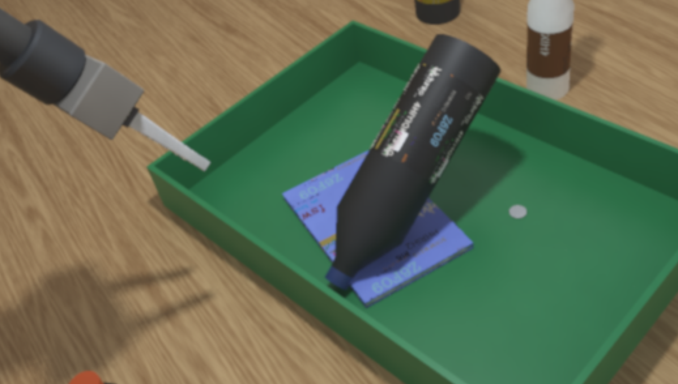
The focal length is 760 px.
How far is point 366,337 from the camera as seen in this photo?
797mm

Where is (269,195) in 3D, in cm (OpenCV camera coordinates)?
(-9.4, 0.4, 102.7)

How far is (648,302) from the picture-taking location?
0.74 m

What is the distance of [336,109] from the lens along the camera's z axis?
113.6 cm

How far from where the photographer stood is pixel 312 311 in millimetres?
870

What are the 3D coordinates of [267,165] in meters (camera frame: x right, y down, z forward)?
(-0.102, -0.038, 1.071)

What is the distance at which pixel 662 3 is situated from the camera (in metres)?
1.20

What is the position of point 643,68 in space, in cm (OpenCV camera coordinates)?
(44.3, -18.0, 109.5)

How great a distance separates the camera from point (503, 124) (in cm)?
105.3

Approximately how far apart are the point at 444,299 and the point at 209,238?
0.32 meters

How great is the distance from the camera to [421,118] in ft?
2.77

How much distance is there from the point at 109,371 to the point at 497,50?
0.73 meters

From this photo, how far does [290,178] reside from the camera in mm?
1045

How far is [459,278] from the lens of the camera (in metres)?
0.88
